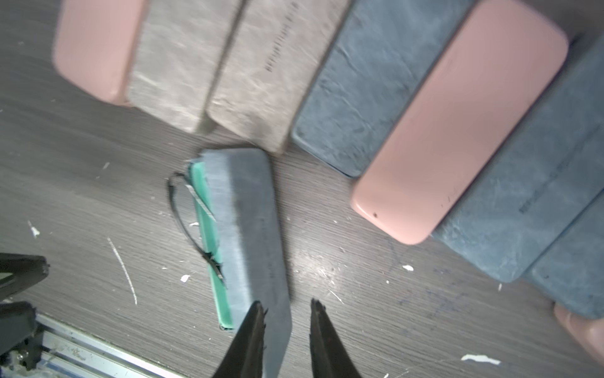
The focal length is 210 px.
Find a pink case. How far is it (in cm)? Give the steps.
Pixel: (502, 59)
Opposite edges: (417, 92), (498, 146)
Apparent span = sqrt((498 - 417)^2 + (146 - 92)^2) = 97 px
True span ≈ 6.5 cm
Depth = focal length * true span / apparent span = 210 * 6.5 / 97 = 14.1 cm
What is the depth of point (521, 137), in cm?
14.1
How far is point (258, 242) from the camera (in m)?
0.144
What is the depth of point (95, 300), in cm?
25.7
